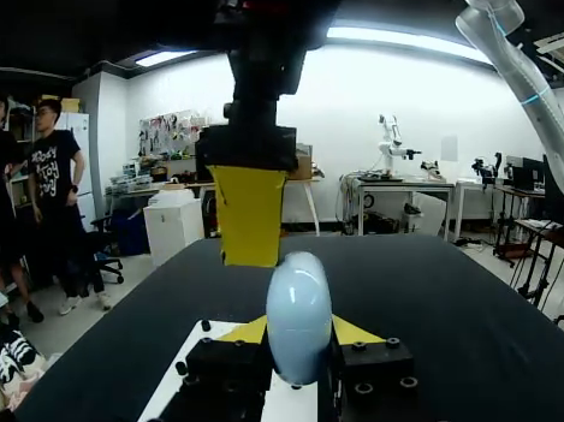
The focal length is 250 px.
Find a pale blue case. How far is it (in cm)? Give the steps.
Position in the image: (298, 318)
Opposite edges: (267, 318), (331, 318)
Size in the image = 331 − 267 = 64 px
Physical size ≈ 2.4 cm
Distance = focal length × physical size / size in the image = 250 × 2.4 / 64 = 9.4 cm
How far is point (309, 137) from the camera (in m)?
2.946
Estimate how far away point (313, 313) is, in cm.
8.9
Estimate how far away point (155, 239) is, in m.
2.059
